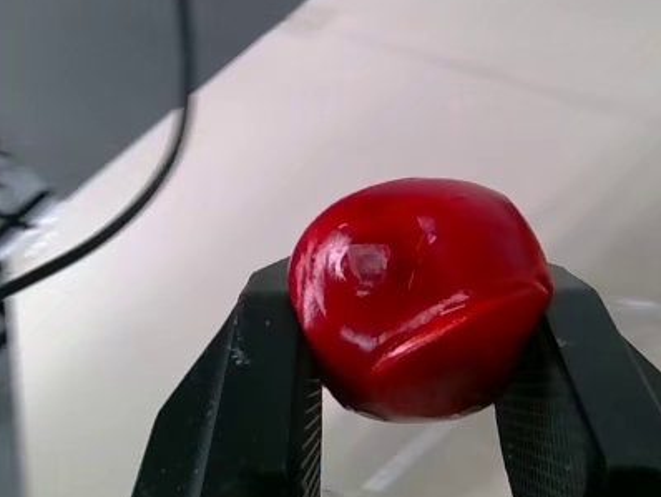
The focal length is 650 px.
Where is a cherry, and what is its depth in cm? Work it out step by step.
Location: (417, 296)
Edge pixels: (310, 348), (539, 245)
Size in pixels = sqrt((539 - 310)^2 + (348 - 245)^2) = 251 px
Real size: about 2.8 cm
Depth = focal length * real size / size in pixels = 650 * 2.8 / 251 = 7.3 cm
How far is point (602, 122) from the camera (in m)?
0.344
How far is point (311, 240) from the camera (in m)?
0.073
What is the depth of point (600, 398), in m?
0.060
